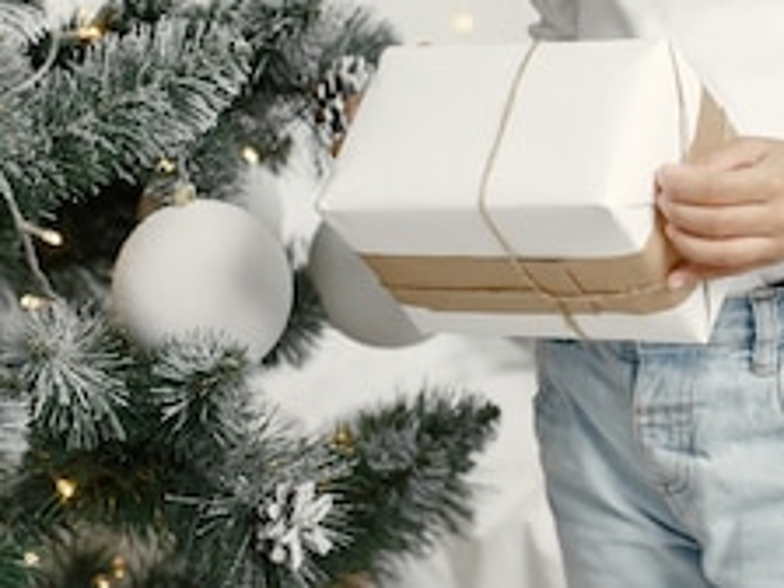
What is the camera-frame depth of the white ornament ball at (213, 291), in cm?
155.1
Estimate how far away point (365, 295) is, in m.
1.709
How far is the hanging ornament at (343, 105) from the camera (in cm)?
167.1
